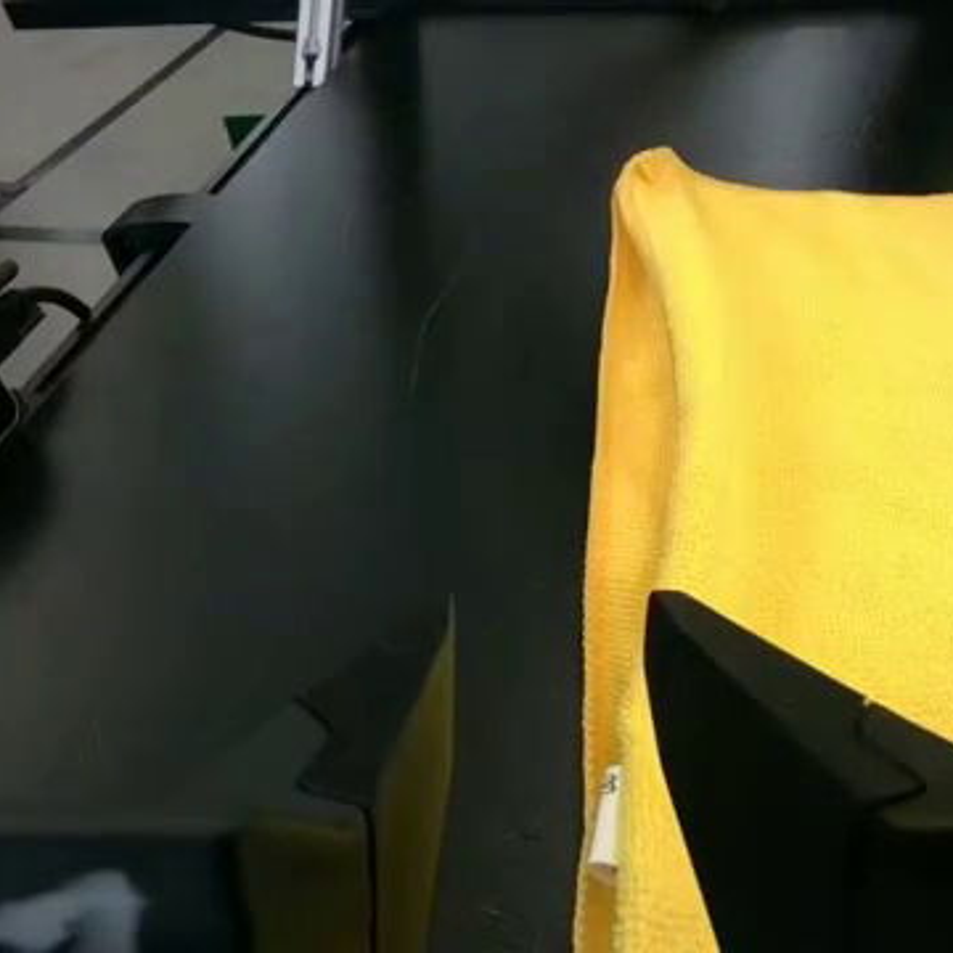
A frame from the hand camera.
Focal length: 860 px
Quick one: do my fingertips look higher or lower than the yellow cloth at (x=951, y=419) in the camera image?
Lower.

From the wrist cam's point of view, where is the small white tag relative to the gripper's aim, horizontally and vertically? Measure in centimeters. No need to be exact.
Right by 2 centimetres, down by 7 centimetres.

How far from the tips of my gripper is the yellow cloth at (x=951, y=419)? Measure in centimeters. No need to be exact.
18 centimetres.

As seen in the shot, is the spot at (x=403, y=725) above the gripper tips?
No.

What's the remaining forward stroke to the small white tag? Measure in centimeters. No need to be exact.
4 centimetres.

